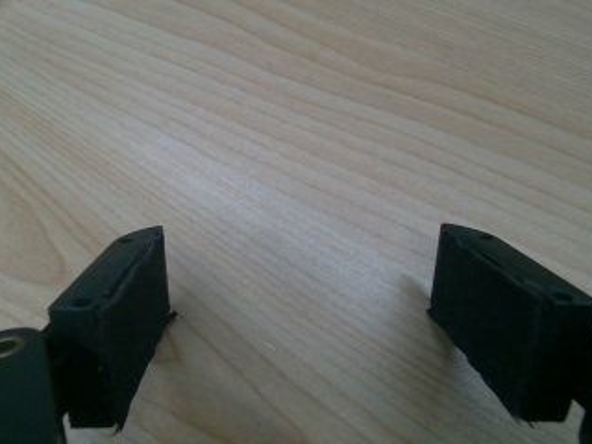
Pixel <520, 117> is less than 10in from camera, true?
yes
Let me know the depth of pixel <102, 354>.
5.8cm
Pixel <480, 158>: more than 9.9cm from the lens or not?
yes
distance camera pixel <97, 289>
6.2cm
